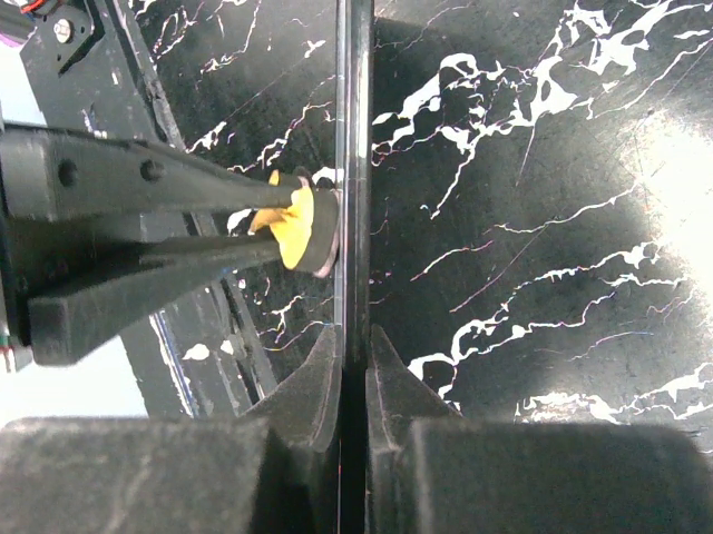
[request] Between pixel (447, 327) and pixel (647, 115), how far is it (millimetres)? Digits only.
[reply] 148
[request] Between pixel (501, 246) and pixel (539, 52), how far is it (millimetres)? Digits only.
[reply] 100
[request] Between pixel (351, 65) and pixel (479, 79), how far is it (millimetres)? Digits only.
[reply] 183
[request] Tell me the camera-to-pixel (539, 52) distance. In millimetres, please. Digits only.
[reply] 244
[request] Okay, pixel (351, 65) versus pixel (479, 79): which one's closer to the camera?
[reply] pixel (351, 65)
